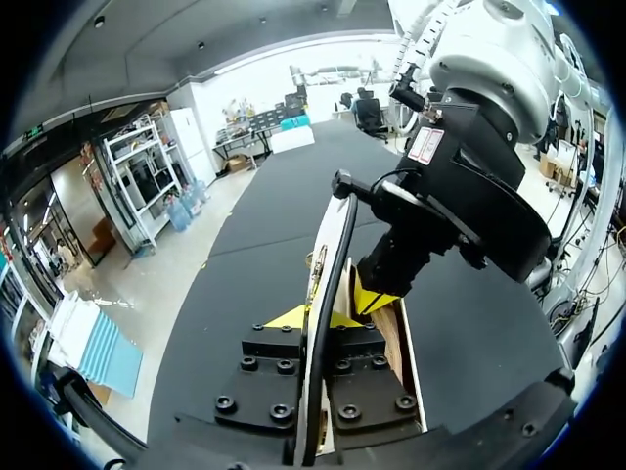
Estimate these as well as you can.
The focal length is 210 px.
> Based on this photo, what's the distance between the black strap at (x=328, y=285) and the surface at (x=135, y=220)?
146.7 in
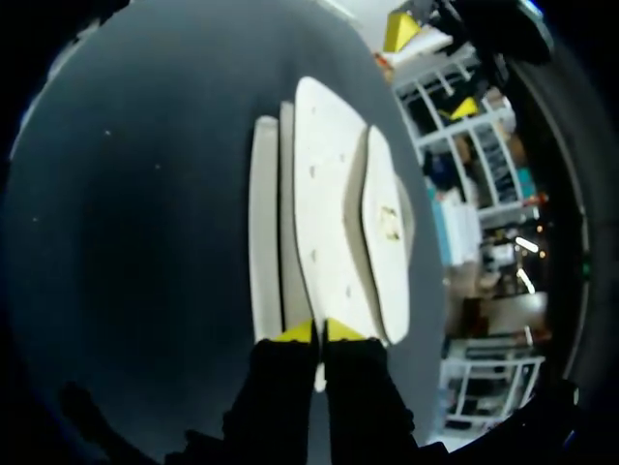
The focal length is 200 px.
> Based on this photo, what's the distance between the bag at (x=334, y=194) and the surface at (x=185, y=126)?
4.8 in
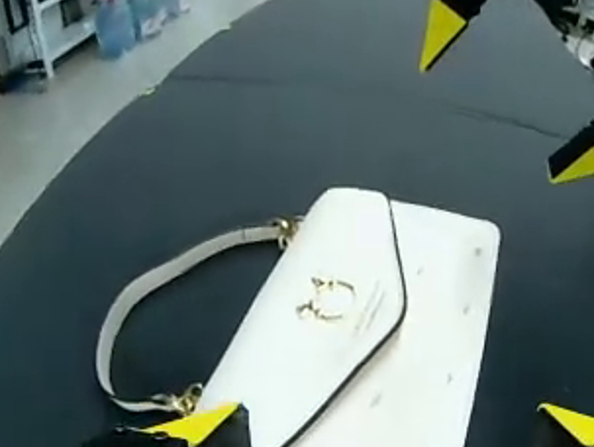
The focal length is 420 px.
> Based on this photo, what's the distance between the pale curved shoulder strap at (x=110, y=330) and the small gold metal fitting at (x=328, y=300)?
6.8 in
